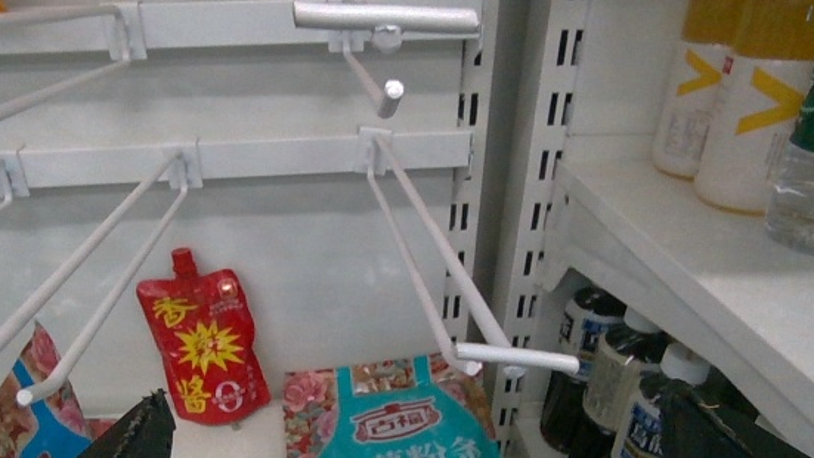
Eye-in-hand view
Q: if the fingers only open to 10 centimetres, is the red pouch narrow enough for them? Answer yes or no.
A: Yes
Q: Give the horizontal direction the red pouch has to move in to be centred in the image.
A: Right
